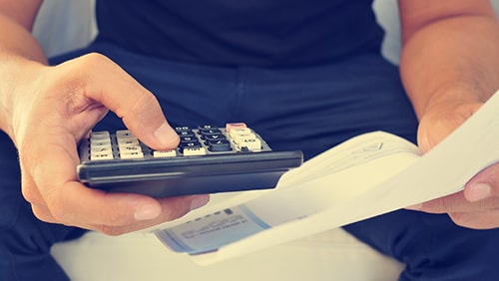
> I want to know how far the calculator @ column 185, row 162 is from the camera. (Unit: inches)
About 18.7 in.
